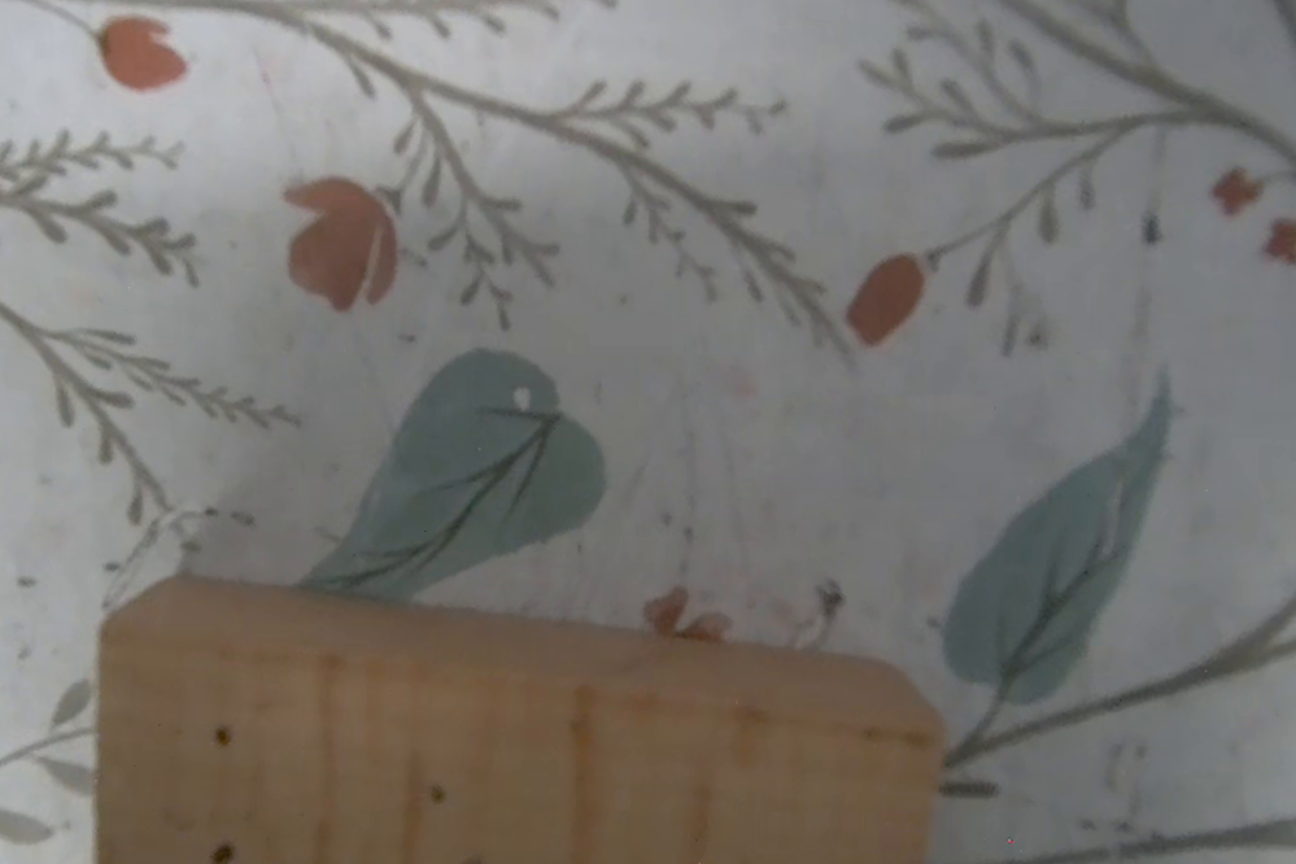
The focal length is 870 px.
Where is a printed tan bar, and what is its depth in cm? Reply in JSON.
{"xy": [584, 789], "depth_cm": 7.7}
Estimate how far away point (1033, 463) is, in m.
0.09
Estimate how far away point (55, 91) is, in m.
0.08
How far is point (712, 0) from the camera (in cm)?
8.0
